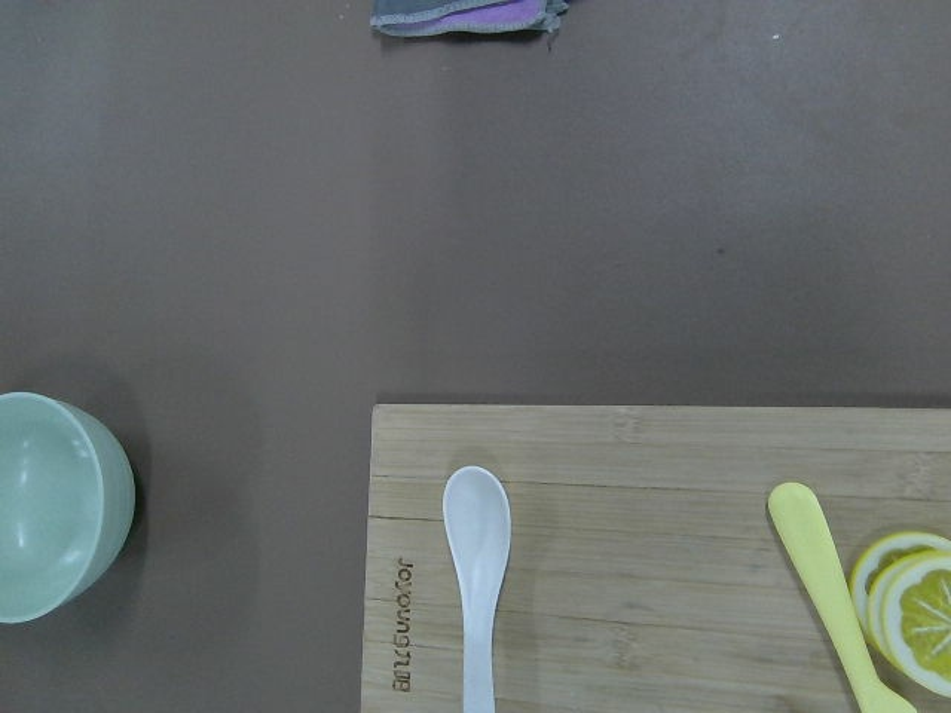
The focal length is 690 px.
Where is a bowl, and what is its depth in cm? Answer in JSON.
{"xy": [67, 486], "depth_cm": 45.4}
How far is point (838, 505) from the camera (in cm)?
32.6
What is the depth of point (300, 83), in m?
0.45
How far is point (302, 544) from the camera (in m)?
0.41
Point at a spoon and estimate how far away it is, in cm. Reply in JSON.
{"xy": [477, 516], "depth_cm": 36.0}
